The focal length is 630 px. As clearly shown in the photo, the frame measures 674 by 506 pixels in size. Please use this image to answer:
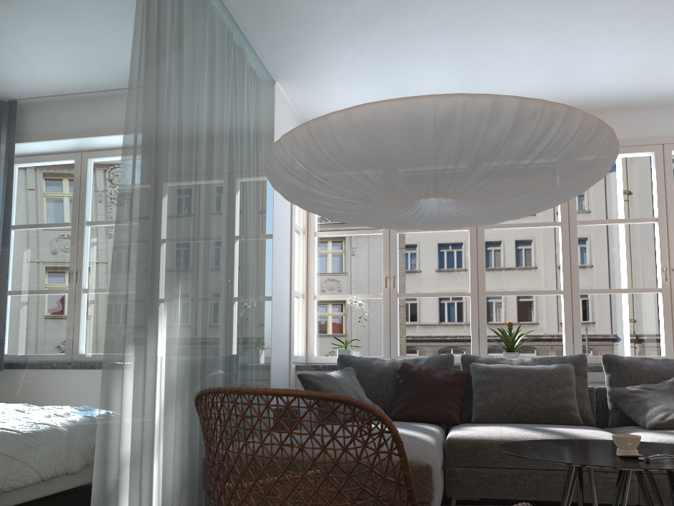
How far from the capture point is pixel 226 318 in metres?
3.45

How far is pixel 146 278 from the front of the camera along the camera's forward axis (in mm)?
2599

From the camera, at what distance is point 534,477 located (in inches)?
126

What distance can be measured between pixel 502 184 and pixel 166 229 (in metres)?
1.44

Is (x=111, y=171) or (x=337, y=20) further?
(x=337, y=20)

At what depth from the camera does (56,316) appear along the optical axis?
2007mm

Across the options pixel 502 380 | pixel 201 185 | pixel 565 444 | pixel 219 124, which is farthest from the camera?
pixel 502 380

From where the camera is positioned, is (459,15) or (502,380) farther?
(502,380)

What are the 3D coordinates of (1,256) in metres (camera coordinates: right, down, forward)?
(-0.95, 0.01, 1.78)

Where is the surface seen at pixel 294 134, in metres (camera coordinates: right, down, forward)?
(-0.15, -0.43, 2.34)

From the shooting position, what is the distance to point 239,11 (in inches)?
146

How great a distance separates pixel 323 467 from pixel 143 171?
1.41m

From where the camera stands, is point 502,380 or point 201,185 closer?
point 201,185

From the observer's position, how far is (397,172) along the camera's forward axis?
7.61ft

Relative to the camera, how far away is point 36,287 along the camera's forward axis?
1.92 m

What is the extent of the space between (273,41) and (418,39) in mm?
895

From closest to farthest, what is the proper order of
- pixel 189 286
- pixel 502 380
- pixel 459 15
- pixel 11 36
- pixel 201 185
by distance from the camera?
1. pixel 11 36
2. pixel 189 286
3. pixel 201 185
4. pixel 459 15
5. pixel 502 380

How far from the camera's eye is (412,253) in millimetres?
62783

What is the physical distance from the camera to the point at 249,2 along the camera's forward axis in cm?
362

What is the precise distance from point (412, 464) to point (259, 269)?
195cm

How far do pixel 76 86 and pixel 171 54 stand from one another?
82 centimetres

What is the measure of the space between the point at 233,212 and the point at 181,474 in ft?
4.88

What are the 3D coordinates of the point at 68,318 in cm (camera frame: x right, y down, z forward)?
(-89, 21, 207)
